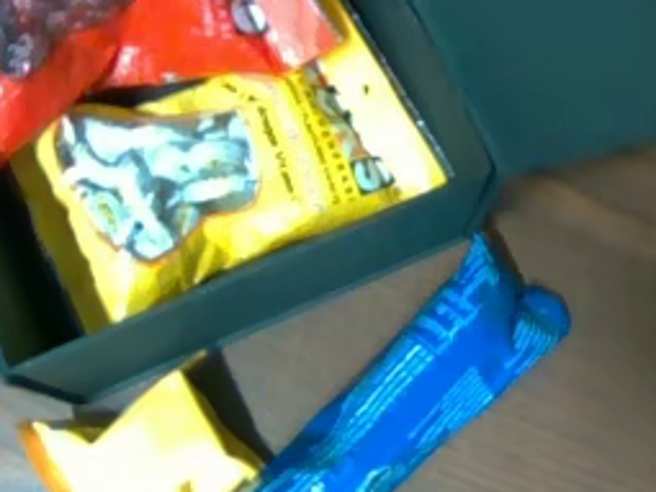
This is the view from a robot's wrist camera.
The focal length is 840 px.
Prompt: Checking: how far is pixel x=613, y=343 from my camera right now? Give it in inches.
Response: 13.9 inches

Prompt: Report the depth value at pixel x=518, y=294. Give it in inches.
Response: 13.2 inches

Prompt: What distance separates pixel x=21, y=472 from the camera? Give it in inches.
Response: 13.7 inches

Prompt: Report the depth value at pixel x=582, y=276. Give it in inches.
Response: 14.2 inches

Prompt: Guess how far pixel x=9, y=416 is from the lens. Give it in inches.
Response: 13.9 inches

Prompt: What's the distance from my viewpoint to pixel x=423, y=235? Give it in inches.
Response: 13.0 inches

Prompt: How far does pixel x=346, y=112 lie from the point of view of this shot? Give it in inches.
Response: 13.7 inches

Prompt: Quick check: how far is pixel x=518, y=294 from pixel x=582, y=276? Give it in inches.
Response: 1.7 inches

